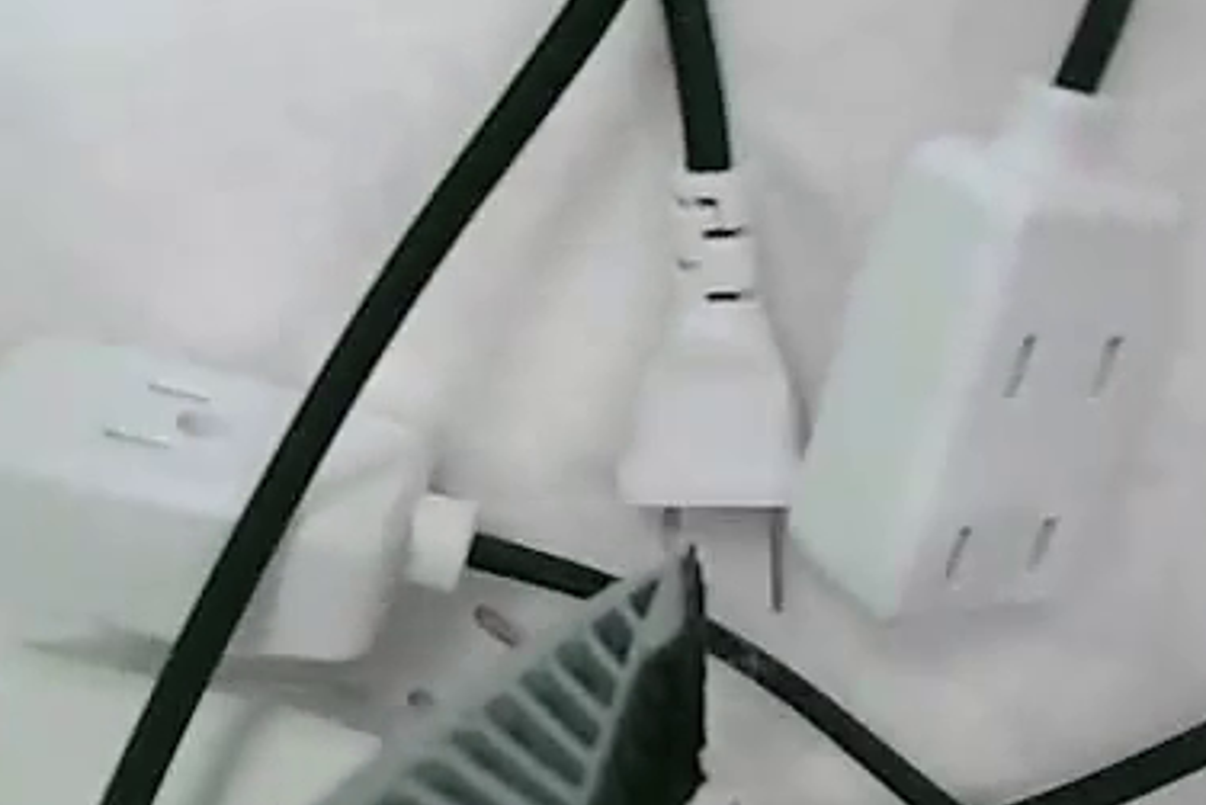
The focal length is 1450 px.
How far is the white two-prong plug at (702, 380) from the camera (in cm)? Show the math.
Actual span: about 1.7 cm
Edges: (645, 371), (794, 396)
Span in the image = sqrt((794 - 645)^2 + (396 - 371)^2) = 151 px
Depth = focal length * actual span / span in the image = 1450 * 1.7 / 151 = 16.3 cm
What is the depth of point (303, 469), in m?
0.15
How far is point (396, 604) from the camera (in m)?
0.17
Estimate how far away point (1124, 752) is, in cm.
18.2
